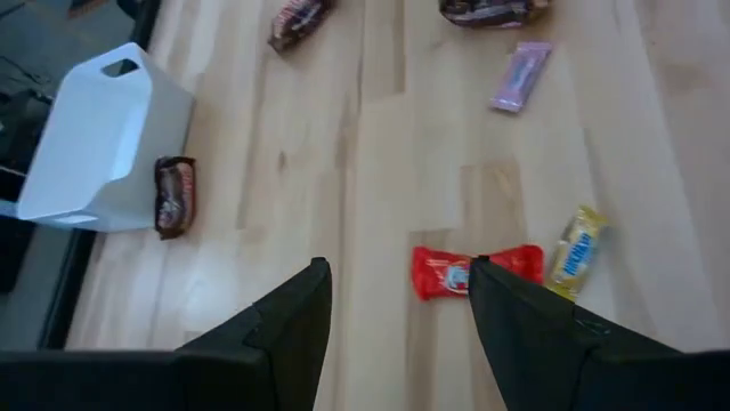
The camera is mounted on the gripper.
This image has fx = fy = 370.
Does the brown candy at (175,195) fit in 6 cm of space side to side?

Yes.

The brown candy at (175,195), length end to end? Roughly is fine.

Roughly 9 cm.

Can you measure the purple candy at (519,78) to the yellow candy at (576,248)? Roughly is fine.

The distance is about 14 cm.

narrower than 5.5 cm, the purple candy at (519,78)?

Yes.

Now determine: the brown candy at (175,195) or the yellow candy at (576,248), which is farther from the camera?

The brown candy is the farther one.

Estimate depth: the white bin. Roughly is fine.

Roughly 45 cm.

